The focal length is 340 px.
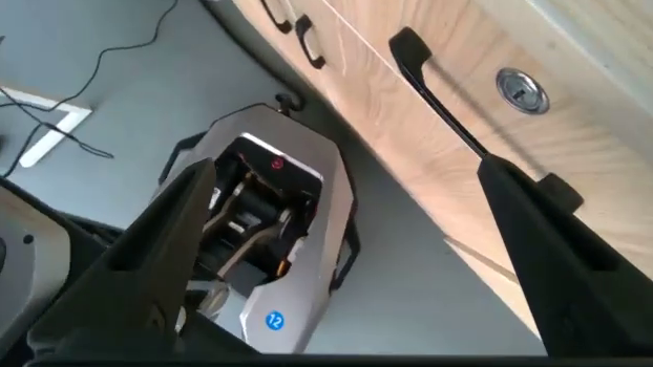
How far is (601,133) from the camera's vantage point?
0.365ft

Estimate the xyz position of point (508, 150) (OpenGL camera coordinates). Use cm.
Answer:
(9.0, 1.6, -16.9)

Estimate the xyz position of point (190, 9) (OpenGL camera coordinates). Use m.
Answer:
(-0.409, 0.522, -1.023)

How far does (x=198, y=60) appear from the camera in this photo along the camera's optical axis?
1011 millimetres

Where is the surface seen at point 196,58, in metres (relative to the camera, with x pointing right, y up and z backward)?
(-0.385, 0.372, -1.012)

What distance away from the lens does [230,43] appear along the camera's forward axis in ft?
3.310

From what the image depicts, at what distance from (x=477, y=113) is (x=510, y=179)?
70 millimetres

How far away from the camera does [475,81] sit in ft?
0.477

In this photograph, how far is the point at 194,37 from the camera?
101.7cm

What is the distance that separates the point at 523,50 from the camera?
4.34 inches

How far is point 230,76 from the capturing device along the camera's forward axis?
3.290ft

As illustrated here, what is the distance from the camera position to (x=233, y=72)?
100.3 cm

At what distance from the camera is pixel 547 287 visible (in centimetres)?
8.6

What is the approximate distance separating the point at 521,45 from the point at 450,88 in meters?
0.058
